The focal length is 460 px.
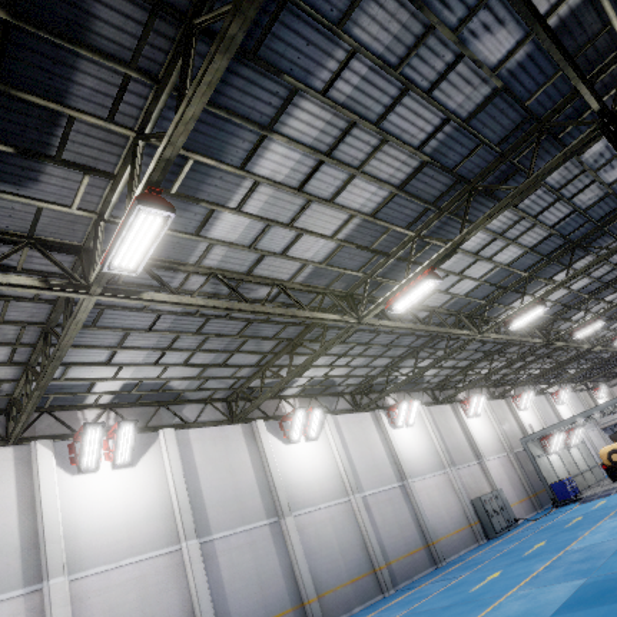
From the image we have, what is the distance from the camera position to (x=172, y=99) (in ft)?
24.1

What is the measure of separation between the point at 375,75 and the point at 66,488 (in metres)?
13.5

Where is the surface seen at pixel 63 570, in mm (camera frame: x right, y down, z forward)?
(-6545, 7039, 11868)

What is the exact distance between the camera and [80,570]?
1229 centimetres

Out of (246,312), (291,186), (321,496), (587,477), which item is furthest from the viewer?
(587,477)

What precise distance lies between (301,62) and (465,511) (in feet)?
77.9

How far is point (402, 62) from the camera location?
26.3 ft

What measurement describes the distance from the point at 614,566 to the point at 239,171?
11850 mm

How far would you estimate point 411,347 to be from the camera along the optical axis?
67.8ft

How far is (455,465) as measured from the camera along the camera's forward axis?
84.6ft

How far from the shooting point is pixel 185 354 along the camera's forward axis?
1438cm

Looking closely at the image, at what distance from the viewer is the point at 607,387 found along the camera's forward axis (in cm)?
5390

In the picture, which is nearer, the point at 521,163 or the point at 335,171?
the point at 335,171

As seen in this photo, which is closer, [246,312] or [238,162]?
[238,162]

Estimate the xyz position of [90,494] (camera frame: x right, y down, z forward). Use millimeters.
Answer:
(-6564, 5660, 13572)

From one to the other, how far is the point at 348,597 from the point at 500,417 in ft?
66.8

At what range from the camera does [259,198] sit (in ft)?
31.9

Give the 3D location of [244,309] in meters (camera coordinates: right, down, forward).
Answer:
(-1.51, 0.07, 10.93)

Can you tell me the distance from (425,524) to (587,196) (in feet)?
51.8

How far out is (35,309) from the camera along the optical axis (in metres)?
10.4

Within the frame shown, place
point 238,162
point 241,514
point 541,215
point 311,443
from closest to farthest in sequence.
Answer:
point 238,162, point 541,215, point 241,514, point 311,443

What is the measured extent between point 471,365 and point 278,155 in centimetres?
2177

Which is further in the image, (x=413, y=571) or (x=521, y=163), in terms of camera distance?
(x=413, y=571)
